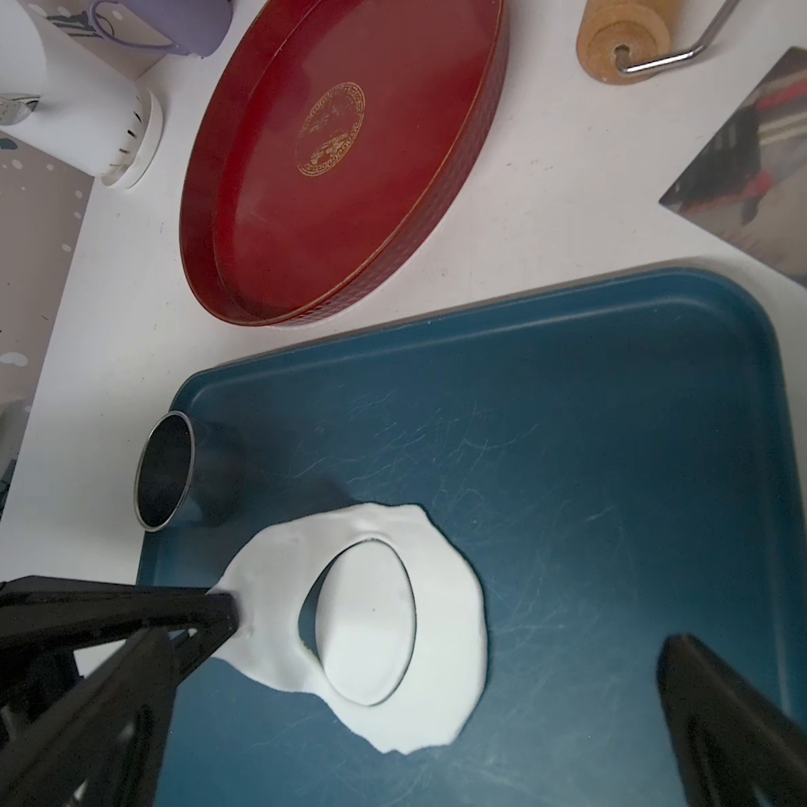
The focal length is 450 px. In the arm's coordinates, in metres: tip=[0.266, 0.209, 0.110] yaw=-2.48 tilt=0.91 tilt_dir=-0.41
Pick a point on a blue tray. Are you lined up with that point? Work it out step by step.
Blue tray: pixel (575, 418)
Going straight down, the gripper lands at: (571, 611)
Error right in the picture ≈ 0.008 m
Error up in the picture ≈ 0.070 m
Picture right, in the arm's axes = (cos(yaw), sin(yaw)) = (cos(-2.48), sin(-2.48)) = (-0.789, -0.614)
Picture up, in the arm's axes = (-sin(yaw), cos(yaw)) = (0.614, -0.789)
Move = error right × picture right + error up × picture up = 0.008 × (-0.789, -0.614) + 0.070 × (0.614, -0.789) = (0.037, -0.060) m
Target = tip + move = (0.266, 0.209) + (0.037, -0.060) = (0.303, 0.149) m
Length of the move = √(0.037² + (-0.060)²) = 0.070 m
Lined up (within 0.02 m)? 0.070 ≥ 0.02, so no
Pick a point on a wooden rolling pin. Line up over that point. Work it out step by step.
Wooden rolling pin: pixel (615, 29)
Going straight down, the gripper lands at: (571, 611)
Error right in the picture ≈ 0.045 m
Error up in the picture ≈ 0.217 m
Picture right, in the arm's axes = (cos(yaw), sin(yaw)) = (cos(-2.48), sin(-2.48)) = (-0.789, -0.614)
Picture up, in the arm's axes = (-sin(yaw), cos(yaw)) = (0.614, -0.789)
Move = error right × picture right + error up × picture up = 0.045 × (-0.789, -0.614) + 0.217 × (0.614, -0.789) = (0.098, -0.199) m
Target = tip + move = (0.266, 0.209) + (0.098, -0.199) = (0.364, 0.010) m
Length of the move = √(0.098² + (-0.199)²) = 0.222 m
Lined up to begin with (within 0.02 m)? 0.222 ≥ 0.02, so no
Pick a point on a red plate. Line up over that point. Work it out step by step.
Red plate: pixel (355, 99)
Going straight down, the gripper lands at: (571, 611)
Error right in the picture ≈ -0.129 m
Error up in the picture ≈ 0.308 m
Picture right, in the arm's axes = (cos(yaw), sin(yaw)) = (cos(-2.48), sin(-2.48)) = (-0.789, -0.614)
Picture up, in the arm's axes = (-sin(yaw), cos(yaw)) = (0.614, -0.789)
Move = error right × picture right + error up × picture up = -0.129 × (-0.789, -0.614) + 0.308 × (0.614, -0.789) = (0.291, -0.164) m
Target = tip + move = (0.266, 0.209) + (0.291, -0.164) = (0.557, 0.045) m
Length of the move = √(0.291² + (-0.164)²) = 0.334 m
Lined up to begin with (within 0.02 m)? 0.334 ≥ 0.02, so no
